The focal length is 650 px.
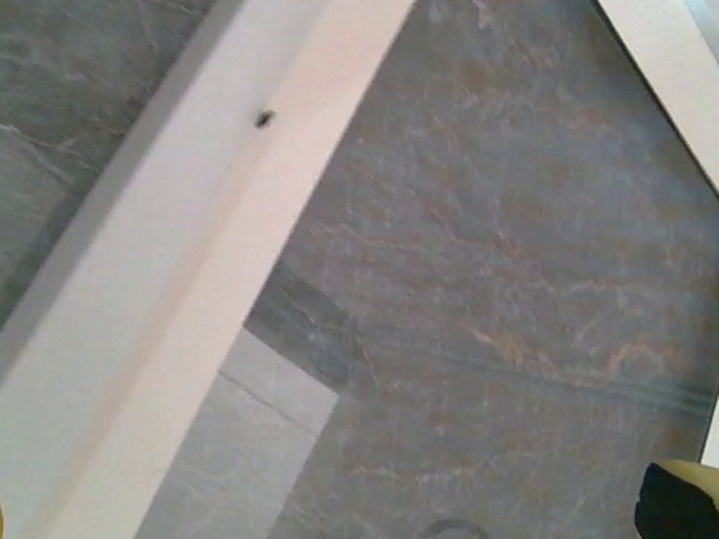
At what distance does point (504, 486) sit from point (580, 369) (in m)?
0.064

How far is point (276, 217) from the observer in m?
0.163

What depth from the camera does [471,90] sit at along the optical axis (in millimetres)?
236

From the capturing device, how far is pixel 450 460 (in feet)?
0.763

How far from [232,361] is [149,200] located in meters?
0.058

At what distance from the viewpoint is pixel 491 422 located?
24.7 cm

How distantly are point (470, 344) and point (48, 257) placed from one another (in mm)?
149

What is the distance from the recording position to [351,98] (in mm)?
178

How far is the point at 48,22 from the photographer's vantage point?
142 millimetres

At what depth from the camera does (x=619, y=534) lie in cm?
30.8

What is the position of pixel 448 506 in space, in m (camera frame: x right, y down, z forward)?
(0.031, 0.083, 0.233)

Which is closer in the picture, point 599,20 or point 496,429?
point 496,429

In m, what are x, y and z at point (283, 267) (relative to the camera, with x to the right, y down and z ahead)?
(-0.022, -0.001, 0.185)

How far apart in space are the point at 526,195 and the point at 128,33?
0.532 ft

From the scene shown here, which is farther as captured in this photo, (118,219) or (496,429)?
(496,429)

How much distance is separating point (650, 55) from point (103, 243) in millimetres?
268

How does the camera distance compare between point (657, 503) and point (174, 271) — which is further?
point (174, 271)

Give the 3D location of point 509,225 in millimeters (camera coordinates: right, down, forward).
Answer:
(57, -17, 251)

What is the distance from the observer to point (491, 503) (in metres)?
0.248

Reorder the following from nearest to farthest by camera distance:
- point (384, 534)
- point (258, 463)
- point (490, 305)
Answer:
1. point (258, 463)
2. point (384, 534)
3. point (490, 305)

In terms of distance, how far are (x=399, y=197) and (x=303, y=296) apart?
0.049 metres

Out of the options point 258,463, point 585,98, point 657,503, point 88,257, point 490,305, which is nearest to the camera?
point 657,503

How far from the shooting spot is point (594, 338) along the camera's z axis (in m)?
0.290
